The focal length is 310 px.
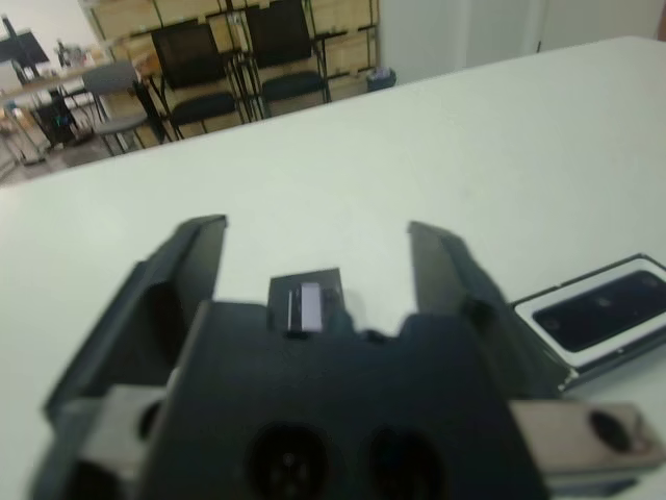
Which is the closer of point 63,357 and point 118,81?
point 63,357

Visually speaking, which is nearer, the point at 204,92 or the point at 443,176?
the point at 443,176

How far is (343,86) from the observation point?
9.222ft

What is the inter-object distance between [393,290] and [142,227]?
0.31m

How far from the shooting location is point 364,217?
1.011 ft

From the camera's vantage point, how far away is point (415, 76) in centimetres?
269.4

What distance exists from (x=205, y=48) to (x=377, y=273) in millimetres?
2568

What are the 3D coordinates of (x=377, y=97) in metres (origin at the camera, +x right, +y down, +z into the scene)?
(0.120, -0.297, 0.591)

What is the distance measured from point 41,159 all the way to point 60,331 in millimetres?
4054

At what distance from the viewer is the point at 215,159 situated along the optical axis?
49.4cm

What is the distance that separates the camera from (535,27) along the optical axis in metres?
2.11

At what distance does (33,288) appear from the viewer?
1.030 ft

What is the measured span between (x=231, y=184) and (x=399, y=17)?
2.91 meters

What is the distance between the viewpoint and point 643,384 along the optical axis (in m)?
0.15

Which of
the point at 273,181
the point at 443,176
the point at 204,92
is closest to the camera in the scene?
the point at 443,176

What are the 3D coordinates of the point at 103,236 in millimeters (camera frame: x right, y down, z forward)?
(-255, -18, 370)

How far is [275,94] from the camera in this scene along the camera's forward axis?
7.341 feet

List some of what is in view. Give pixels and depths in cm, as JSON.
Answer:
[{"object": "lid", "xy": [305, 303], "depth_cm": 20.4}]
